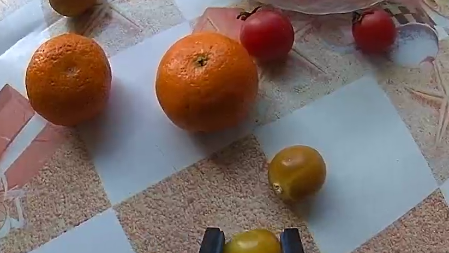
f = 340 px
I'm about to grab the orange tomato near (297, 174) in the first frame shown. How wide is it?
22 mm
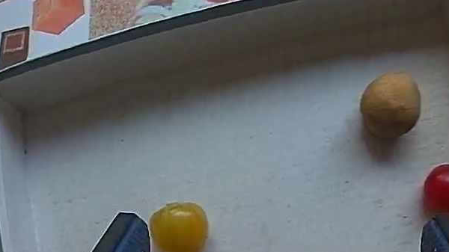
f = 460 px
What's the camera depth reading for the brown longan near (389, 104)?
169 mm
